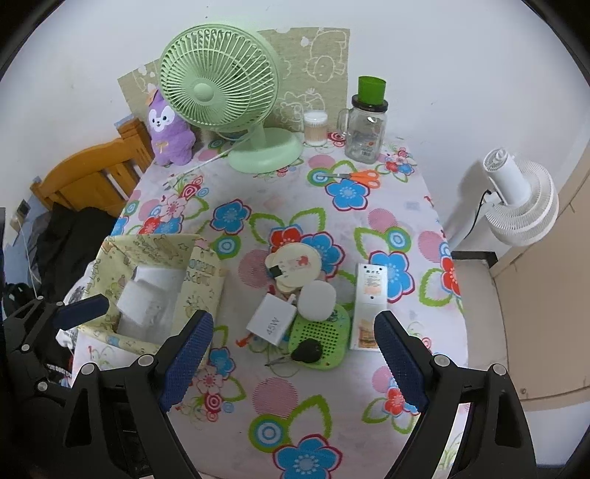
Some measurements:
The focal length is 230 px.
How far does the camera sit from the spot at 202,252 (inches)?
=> 10.2 in
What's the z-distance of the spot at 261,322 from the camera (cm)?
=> 27.2 cm
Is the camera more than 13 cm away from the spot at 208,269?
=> yes
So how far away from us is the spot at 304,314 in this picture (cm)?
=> 27.7 cm
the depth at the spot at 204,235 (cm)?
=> 38.1 cm
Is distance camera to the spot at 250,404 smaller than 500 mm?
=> yes
